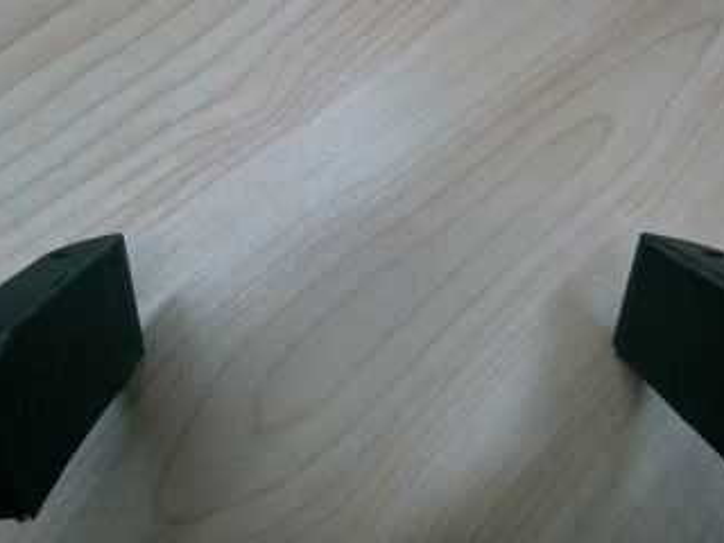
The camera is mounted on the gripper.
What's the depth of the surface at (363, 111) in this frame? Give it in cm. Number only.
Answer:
12.0
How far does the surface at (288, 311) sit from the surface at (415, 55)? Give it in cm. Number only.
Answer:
7.5
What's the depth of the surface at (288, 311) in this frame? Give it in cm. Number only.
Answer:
10.2
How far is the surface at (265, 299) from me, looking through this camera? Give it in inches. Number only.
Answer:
4.0
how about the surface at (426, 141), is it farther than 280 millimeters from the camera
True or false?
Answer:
false
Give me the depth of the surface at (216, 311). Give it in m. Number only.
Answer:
0.102
